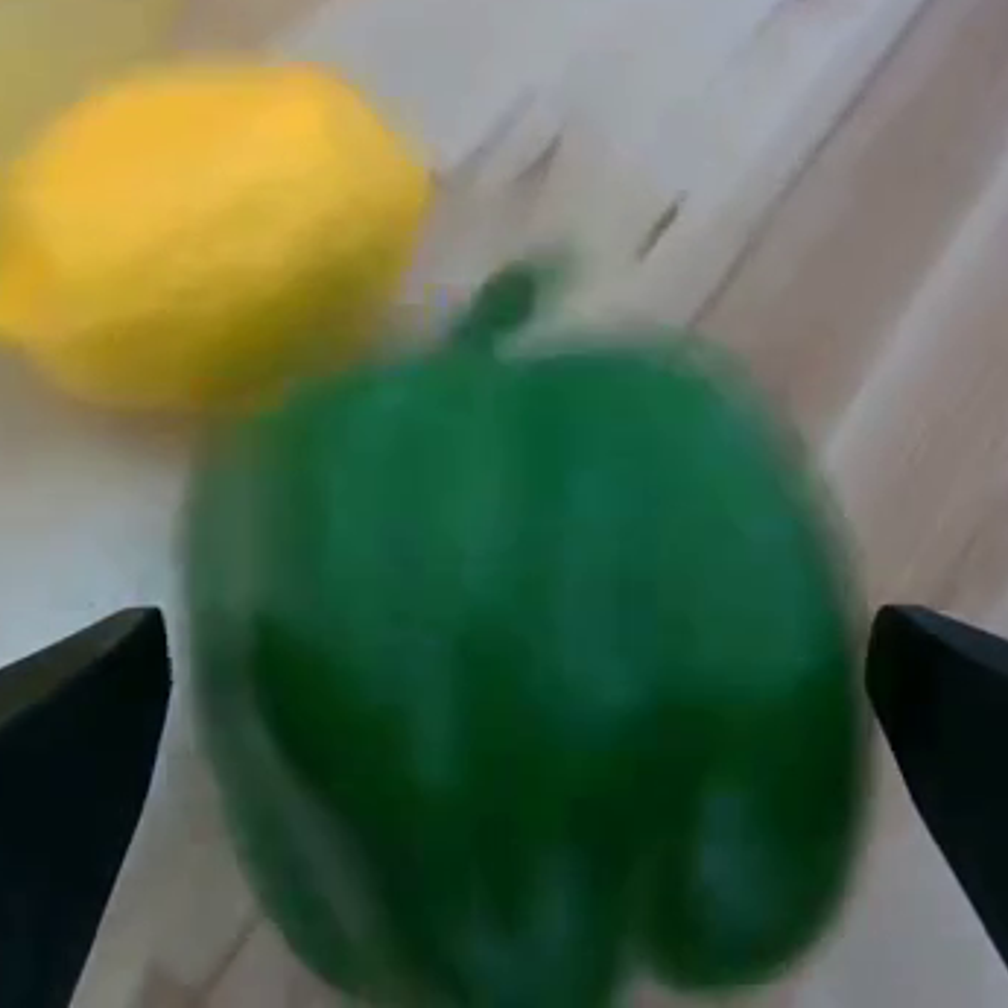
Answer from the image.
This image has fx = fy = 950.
> Imagine someone sliding the green pepper over to the yellow lemon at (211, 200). Right or left, in the image?
left
> With fingers that open to 30mm, is the yellow lemon narrow enough for the gripper to close around it? Reply YES or NO.
NO
> For moving the yellow lemon to the green pepper, state the direction in the image: up or down.
down
